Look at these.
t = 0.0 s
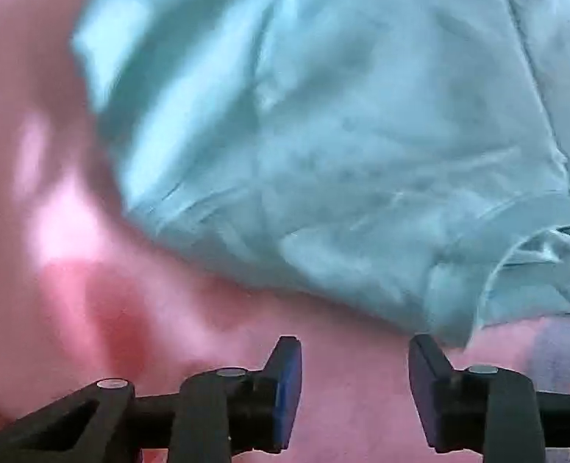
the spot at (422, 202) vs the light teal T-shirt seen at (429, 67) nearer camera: The spot at (422, 202)
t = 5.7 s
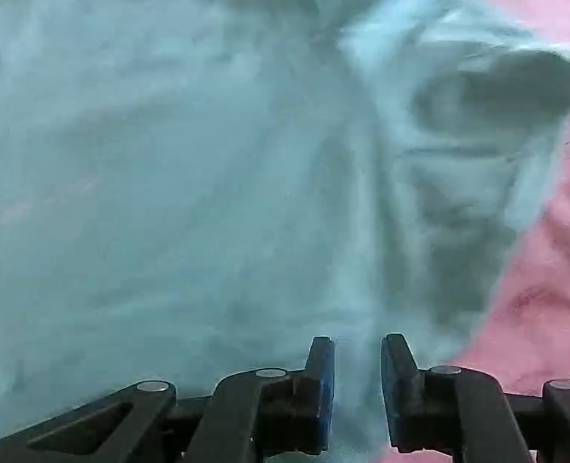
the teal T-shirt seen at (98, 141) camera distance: 0.221 m
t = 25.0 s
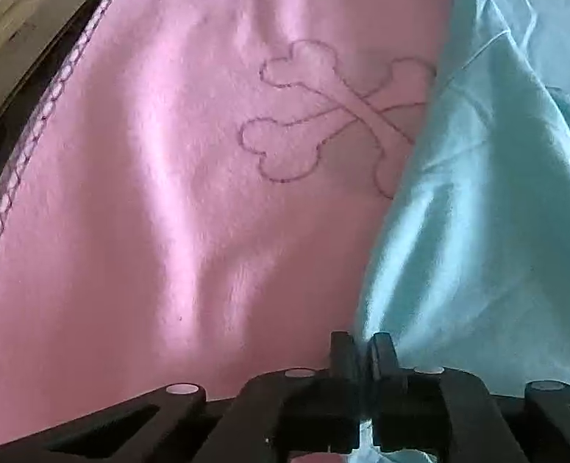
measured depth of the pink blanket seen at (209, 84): 0.215 m
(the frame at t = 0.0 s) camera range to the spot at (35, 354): 0.167 m
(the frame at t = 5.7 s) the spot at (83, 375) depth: 0.172 m
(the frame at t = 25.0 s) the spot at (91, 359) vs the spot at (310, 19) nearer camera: The spot at (91, 359)
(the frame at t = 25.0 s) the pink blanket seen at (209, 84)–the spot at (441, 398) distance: 0.162 m
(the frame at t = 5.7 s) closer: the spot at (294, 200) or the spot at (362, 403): The spot at (362, 403)
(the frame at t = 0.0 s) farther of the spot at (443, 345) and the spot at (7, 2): The spot at (7, 2)
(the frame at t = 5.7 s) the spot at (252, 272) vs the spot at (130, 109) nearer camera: The spot at (252, 272)
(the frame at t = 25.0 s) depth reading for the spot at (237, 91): 0.213 m
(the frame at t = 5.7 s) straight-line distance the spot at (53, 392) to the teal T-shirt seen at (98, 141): 0.106 m
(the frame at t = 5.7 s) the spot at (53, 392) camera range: 0.169 m
